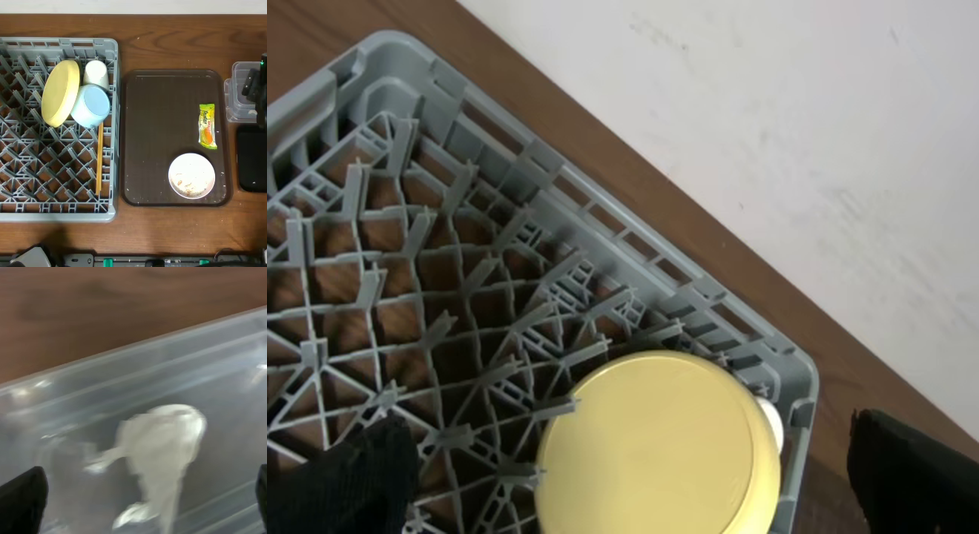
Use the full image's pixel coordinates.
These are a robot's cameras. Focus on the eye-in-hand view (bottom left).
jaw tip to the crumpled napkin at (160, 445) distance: 13.5 cm
